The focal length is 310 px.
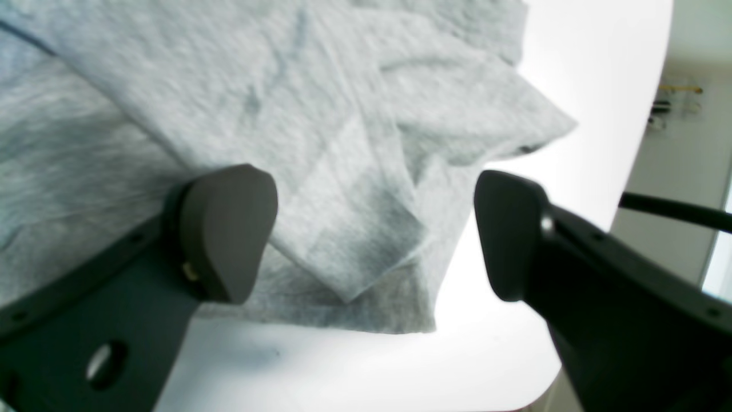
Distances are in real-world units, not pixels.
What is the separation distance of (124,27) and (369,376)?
0.708 feet

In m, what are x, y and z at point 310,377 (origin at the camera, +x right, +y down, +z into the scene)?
(-0.034, 0.102, 0.187)

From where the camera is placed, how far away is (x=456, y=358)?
223mm

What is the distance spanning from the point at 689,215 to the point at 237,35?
418mm

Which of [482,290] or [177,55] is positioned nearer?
[177,55]

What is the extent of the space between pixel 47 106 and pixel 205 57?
0.057m

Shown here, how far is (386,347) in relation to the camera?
7.96 inches

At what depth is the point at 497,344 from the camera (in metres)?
0.234

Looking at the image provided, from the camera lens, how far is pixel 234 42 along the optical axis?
0.407 ft

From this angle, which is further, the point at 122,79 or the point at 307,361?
the point at 307,361

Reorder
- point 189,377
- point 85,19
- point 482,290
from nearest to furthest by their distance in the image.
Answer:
point 85,19
point 189,377
point 482,290

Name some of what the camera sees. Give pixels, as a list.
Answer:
- T-shirt (320, 172)

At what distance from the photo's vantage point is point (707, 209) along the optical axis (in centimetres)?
29.3

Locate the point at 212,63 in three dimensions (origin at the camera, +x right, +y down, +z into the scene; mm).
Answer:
(-60, -56, 122)

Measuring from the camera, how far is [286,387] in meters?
0.182

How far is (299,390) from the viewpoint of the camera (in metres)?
0.186

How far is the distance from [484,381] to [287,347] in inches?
6.13

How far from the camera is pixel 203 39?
0.396 ft
